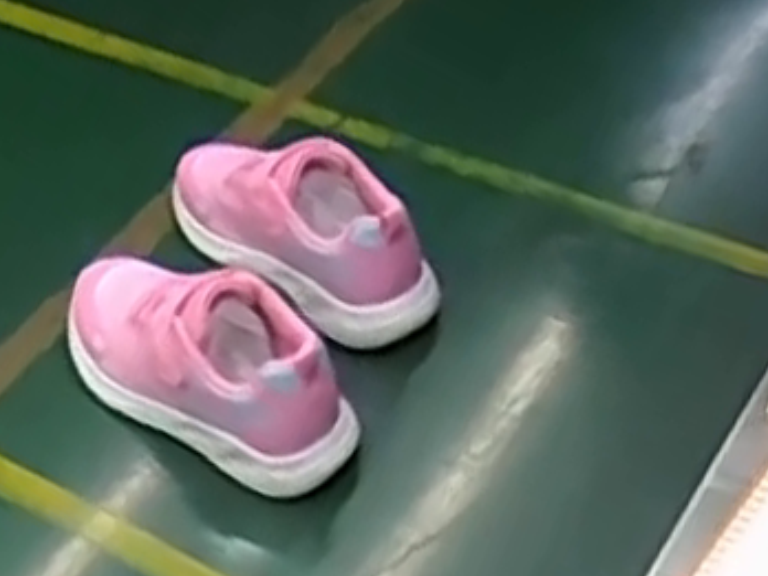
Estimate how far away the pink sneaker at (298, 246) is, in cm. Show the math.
Edge pixels: (187, 150), (435, 316)
True size across the view ≈ 17.7 cm
Apparent size = √((435 − 187)² + (316 − 150)²) = 298 px
Focal length ≈ 1500 px
Depth = focal length × true size / apparent size = 1500 × 17.7 / 298 = 89.1 cm
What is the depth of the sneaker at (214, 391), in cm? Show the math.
Edge pixels: (76, 280), (359, 445)
True size across the view ≈ 17.8 cm
Apparent size = √((359 − 76)² + (445 − 280)²) = 328 px
Depth = focal length × true size / apparent size = 1500 × 17.8 / 328 = 81.4 cm
